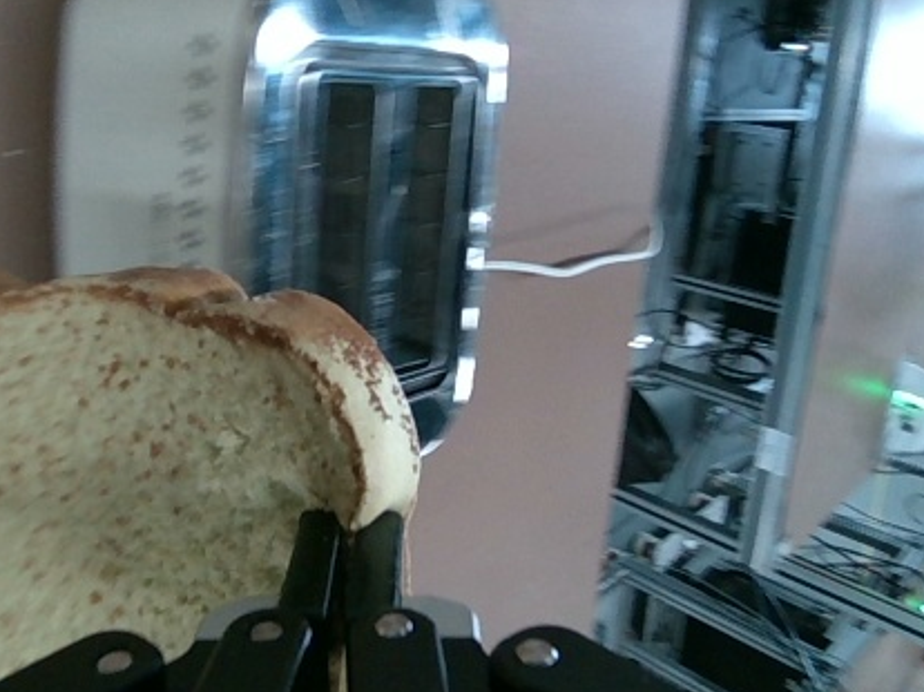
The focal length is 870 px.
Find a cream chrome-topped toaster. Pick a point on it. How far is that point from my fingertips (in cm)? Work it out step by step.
Where the fingertips would meet: pixel (350, 557), depth ≈ 16.4 cm
Cream chrome-topped toaster: pixel (280, 114), depth ≈ 33.0 cm
Ahead = object depth − fingertip depth = 33.0 − 16.4 = 16.6 cm
Right of the fingertips ≈ -3.8 cm
Down from the fingertips ≈ -10.8 cm
Straight-line distance = √(ahead² + right² + down²) = √(16.6² + (-3.8)² + (-10.8)²) = 20.2 cm
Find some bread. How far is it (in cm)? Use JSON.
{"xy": [106, 449], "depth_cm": 17.1}
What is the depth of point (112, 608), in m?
0.18
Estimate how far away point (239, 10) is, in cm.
32.3
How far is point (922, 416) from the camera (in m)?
1.94
